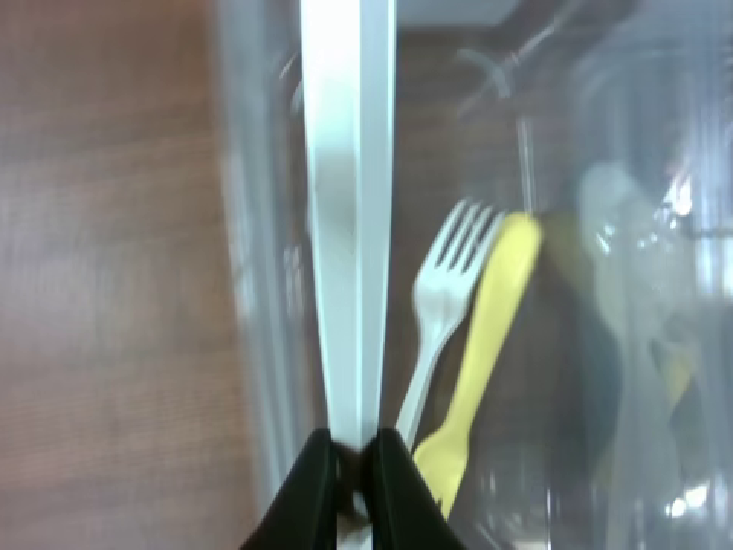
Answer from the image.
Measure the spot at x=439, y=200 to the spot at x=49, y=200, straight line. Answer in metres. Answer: ~0.178 m
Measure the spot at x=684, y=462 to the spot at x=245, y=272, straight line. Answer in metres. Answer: ~0.237 m
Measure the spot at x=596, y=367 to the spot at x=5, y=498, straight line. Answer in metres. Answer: ~0.285 m
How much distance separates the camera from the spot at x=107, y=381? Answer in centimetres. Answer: ~22.6 cm
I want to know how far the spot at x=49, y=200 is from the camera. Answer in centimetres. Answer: ~22.1 cm
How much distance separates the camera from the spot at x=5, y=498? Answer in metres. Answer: ~0.224 m
